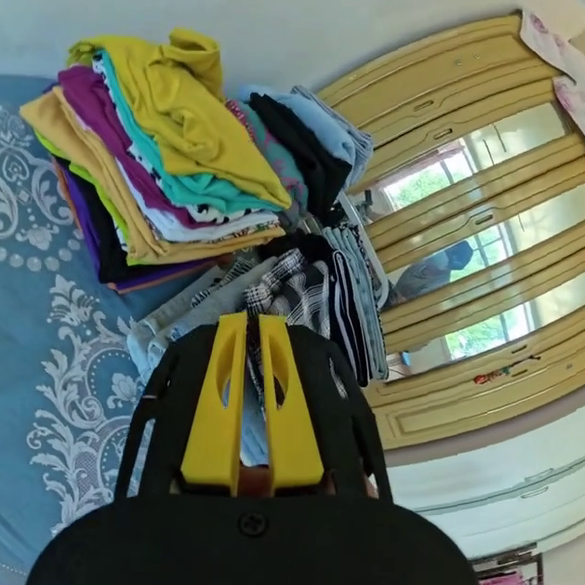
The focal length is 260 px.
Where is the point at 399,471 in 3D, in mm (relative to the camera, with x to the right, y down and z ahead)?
(700, 1059, 1301)

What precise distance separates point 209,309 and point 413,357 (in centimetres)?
129.2

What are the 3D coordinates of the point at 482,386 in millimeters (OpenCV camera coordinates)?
(965, 423, 1071)

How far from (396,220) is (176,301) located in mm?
1025

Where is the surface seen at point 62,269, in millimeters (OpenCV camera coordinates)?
(-291, -41, 253)

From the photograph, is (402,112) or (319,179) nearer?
(319,179)

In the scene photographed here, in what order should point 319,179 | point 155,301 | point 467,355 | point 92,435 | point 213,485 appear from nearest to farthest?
point 213,485 → point 92,435 → point 155,301 → point 319,179 → point 467,355

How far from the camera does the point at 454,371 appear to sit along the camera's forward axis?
1.14 m

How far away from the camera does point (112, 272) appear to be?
10.51 inches

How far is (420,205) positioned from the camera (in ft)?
3.41

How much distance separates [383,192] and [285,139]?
0.68 metres

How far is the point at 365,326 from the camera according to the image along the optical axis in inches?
25.24

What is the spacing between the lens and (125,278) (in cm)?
28.6

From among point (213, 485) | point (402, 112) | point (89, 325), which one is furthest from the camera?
point (402, 112)

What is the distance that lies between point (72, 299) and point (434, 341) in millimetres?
1415

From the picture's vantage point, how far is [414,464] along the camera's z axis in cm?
123.1

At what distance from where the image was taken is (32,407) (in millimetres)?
162

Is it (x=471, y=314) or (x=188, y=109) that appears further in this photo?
(x=471, y=314)

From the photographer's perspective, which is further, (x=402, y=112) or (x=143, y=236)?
(x=402, y=112)

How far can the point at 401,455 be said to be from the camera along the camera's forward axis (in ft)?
4.38

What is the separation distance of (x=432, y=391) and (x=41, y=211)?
5.214 ft

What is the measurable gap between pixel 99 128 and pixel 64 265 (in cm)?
18.2

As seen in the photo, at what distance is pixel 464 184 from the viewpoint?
908 mm
